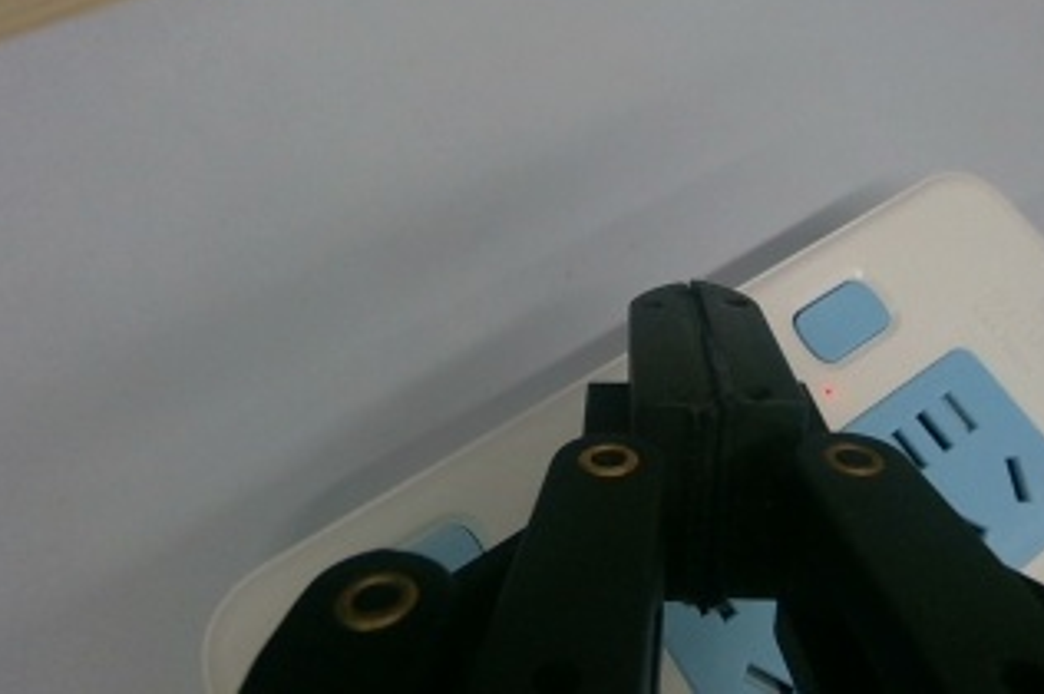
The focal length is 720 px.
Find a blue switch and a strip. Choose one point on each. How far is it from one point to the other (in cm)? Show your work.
Blue switch: pixel (840, 318), depth: about 13.2 cm
Strip: pixel (979, 332), depth: about 13.4 cm
Difference across the image: about 2.7 cm
Depth difference = 13.4 - 13.2 = 0.2 cm
Straight-line distance = sqrt(difference across the image^2 + depth difference^2) = sqrt(2.7^2 + 0.2^2) = 2.7 cm
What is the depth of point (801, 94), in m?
0.20
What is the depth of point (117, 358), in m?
0.15
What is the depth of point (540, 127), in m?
0.18
